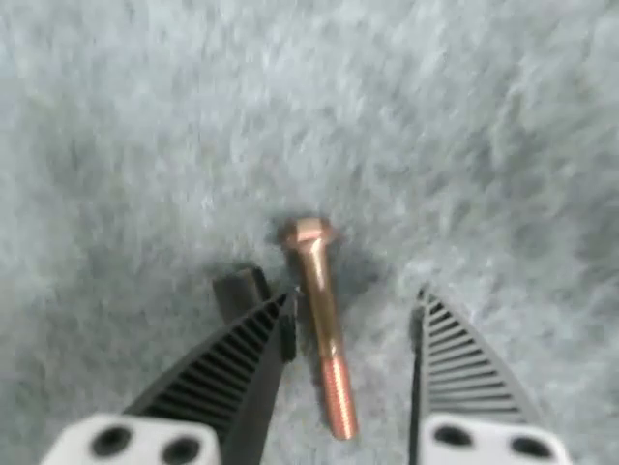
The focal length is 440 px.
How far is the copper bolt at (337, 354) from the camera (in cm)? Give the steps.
Actual span ≈ 7.0 cm
Edges: (303, 218), (356, 428)
Span in pixels = sqrt((356 - 303)^2 + (428 - 218)^2) = 217 px
Distance = focal length * actual span / span in pixels = 440 * 7.0 / 217 = 14.2 cm
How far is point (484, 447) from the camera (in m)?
0.07
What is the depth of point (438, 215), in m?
0.14
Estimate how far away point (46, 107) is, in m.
0.18
